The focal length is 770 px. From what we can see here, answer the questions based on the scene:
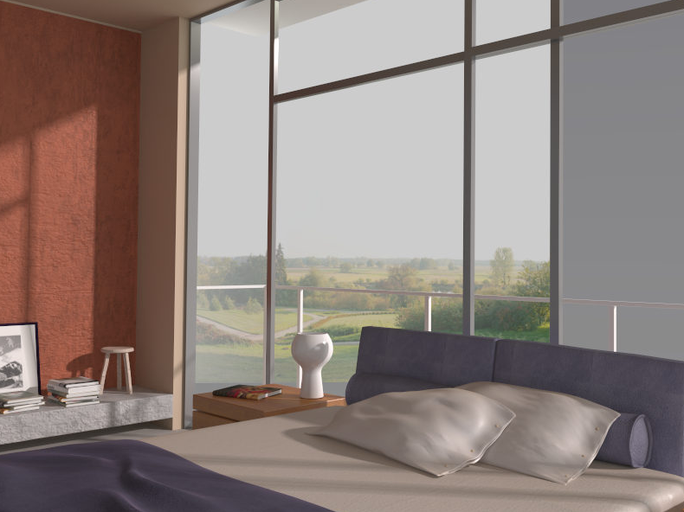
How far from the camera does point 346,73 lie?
905 inches

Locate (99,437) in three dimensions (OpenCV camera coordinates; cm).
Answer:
(-176, 131, 564)

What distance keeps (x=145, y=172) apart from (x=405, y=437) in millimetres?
4100

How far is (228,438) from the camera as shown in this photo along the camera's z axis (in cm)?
315

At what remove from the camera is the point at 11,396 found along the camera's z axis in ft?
17.3

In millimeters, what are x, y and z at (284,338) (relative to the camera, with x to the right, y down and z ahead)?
(-1695, 2440, 22807)

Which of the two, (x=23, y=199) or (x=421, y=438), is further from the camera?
(x=23, y=199)

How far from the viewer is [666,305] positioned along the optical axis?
3995 mm

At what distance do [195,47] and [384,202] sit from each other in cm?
1725

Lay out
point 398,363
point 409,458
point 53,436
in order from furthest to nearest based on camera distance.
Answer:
point 53,436 > point 398,363 > point 409,458

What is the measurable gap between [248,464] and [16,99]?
399 centimetres

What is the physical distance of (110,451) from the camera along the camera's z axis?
2.82 m

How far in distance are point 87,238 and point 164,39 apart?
1.67 metres

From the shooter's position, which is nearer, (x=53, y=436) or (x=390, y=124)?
(x=53, y=436)

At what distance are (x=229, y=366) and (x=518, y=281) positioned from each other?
9044mm

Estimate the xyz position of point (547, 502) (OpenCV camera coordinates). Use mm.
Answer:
(621, 746, 2319)

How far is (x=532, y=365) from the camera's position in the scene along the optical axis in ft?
10.5

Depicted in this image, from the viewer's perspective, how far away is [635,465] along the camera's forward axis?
271cm

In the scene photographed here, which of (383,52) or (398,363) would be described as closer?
(398,363)

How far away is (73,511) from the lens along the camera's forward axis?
2.15m

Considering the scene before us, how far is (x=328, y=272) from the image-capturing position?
902 inches

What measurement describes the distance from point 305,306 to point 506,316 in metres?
6.10

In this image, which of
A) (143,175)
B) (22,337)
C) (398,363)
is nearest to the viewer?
(398,363)
